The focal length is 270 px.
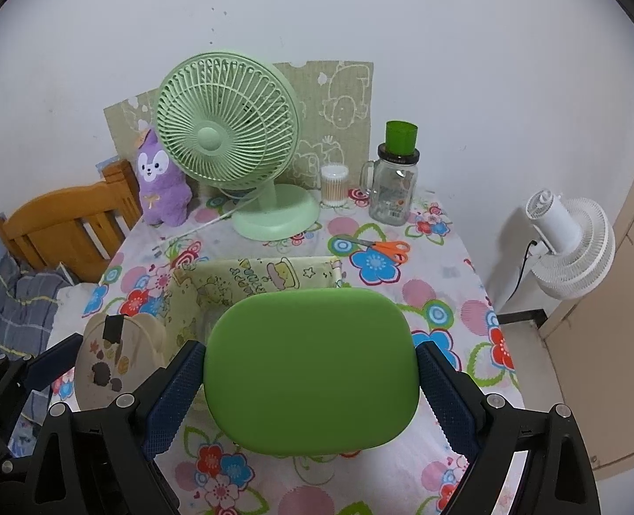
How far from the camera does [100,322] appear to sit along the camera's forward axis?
12.7 cm

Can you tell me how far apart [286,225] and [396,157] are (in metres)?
0.223

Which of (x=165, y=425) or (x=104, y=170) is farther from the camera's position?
(x=104, y=170)

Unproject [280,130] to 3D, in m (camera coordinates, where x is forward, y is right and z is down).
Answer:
(0.306, -0.044, -0.158)

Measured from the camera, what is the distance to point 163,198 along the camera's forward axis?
1.574ft

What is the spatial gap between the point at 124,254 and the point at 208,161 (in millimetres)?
320

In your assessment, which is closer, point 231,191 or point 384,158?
point 384,158

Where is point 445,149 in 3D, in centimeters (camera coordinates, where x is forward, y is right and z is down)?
(52.6, 28.9, -24.4)

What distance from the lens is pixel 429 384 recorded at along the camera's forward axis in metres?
0.092

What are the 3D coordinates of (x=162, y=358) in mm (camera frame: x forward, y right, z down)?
(120, -82, 53)

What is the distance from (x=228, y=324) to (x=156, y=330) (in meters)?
0.053

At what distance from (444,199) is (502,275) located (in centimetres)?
45.7

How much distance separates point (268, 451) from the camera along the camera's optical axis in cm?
8.5

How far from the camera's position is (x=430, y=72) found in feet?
1.335

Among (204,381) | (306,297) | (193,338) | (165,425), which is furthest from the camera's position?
(193,338)

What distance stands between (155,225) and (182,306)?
13.58 inches

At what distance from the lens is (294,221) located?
0.485 m

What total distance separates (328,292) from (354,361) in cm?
3.3

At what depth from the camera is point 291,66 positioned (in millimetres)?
412

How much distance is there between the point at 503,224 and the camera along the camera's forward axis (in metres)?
0.662

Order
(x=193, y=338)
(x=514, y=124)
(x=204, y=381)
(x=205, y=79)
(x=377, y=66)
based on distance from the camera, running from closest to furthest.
1. (x=204, y=381)
2. (x=205, y=79)
3. (x=193, y=338)
4. (x=377, y=66)
5. (x=514, y=124)

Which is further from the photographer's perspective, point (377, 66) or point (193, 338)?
point (377, 66)

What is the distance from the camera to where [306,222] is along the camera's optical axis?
493 millimetres
